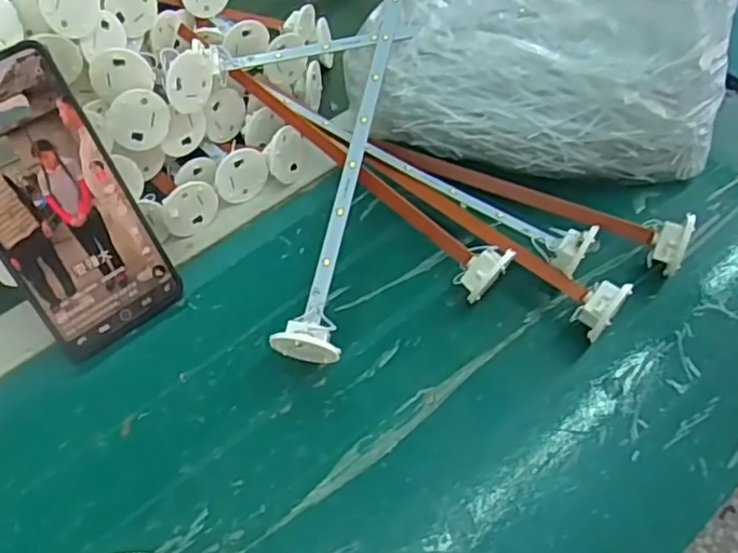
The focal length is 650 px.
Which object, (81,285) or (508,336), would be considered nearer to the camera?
(81,285)

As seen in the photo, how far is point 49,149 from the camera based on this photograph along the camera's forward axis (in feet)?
1.114

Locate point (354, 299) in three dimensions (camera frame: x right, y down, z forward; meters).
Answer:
(-0.009, 0.014, 0.404)

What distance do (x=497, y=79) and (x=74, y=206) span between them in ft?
0.895

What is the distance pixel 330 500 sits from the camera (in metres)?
0.341

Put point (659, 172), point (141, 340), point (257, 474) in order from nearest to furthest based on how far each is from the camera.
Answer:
point (257, 474), point (141, 340), point (659, 172)

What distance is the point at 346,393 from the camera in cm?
37.3

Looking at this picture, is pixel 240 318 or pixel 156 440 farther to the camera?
pixel 240 318

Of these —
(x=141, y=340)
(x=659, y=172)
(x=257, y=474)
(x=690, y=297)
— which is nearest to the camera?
(x=257, y=474)

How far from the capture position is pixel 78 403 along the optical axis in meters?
0.360

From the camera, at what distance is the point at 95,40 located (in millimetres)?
411

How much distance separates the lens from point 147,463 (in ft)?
1.124

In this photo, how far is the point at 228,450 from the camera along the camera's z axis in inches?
13.72

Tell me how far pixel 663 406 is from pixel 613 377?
30 millimetres

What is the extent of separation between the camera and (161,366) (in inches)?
14.67

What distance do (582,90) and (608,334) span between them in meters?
0.157

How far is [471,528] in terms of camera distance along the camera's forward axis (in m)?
0.337

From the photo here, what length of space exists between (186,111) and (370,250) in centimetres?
15.0

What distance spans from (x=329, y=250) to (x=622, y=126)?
0.680ft

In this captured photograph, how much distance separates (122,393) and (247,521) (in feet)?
0.334

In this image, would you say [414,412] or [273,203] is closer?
[414,412]

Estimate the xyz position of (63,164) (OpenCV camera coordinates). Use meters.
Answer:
(-0.168, -0.061, 0.345)

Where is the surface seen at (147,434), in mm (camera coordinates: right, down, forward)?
(-121, 86, 351)
